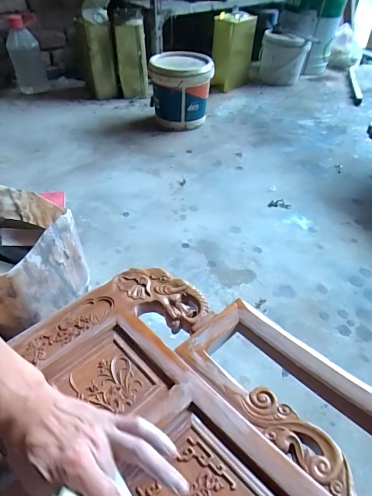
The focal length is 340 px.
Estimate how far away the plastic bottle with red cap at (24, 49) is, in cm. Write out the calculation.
Endpoints: (13, 14), (37, 93)
Real span ~ 34.4 cm
Span in the image = sqrt((37 - 13)**2 + (93 - 14)**2) = 83 px
Depth = focal length * real span / span in the image = 340 * 34.4 / 83 = 140.9 cm
